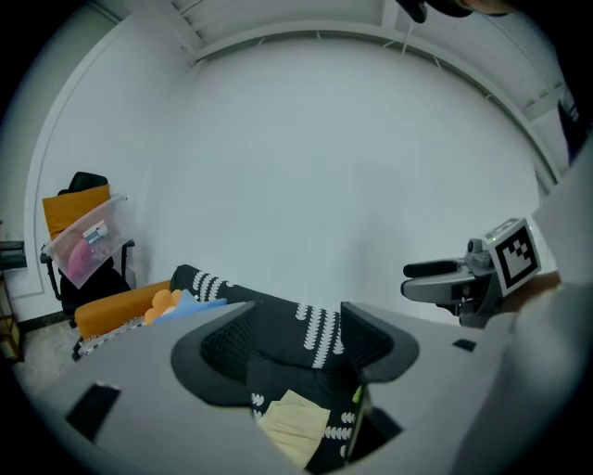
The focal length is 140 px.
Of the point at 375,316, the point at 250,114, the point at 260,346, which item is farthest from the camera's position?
the point at 250,114

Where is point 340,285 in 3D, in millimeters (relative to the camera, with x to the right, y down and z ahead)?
(192, 217, 604)

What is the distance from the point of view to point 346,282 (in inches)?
23.63

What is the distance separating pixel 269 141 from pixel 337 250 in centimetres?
65.8

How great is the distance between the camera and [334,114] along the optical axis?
1.942ft

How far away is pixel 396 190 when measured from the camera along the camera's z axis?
55.9cm

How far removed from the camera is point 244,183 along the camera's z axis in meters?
0.67

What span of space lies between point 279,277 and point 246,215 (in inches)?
13.63

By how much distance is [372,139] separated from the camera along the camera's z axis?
1.861ft

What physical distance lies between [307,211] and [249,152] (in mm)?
461

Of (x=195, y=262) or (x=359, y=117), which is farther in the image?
(x=195, y=262)

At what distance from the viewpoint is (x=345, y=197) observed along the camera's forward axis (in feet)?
1.97

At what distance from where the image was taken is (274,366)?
19.31 inches

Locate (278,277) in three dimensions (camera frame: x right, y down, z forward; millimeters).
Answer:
(-96, 192, 649)

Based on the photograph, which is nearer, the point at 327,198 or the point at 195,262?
the point at 327,198

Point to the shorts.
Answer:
[294,421]

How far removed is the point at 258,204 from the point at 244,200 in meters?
0.09

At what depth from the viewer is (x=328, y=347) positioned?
0.52 meters
